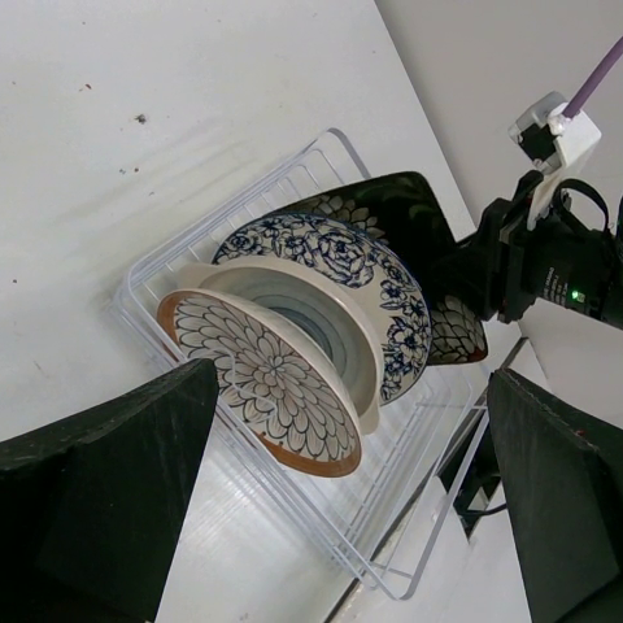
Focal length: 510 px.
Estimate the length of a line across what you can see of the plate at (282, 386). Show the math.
Actual span ≈ 18.8 cm
Opposite edges: (193, 288), (356, 467)
Span in pixels = √((356 − 193)² + (467 − 288)²) = 242 px
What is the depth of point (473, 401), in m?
0.832
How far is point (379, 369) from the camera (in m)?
0.426
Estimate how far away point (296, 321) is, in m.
0.441
